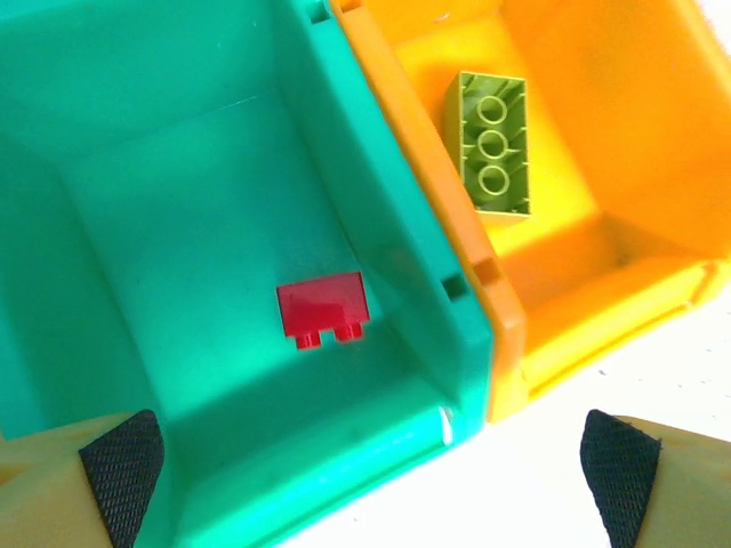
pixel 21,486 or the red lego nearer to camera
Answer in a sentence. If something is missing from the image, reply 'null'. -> Pixel 21,486 and the red lego differ in depth, and the closer of them is pixel 21,486.
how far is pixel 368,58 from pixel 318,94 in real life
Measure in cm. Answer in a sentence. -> Going straight from pixel 318,94 to pixel 368,58 covers 2.1 cm.
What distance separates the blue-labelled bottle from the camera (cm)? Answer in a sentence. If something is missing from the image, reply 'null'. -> null
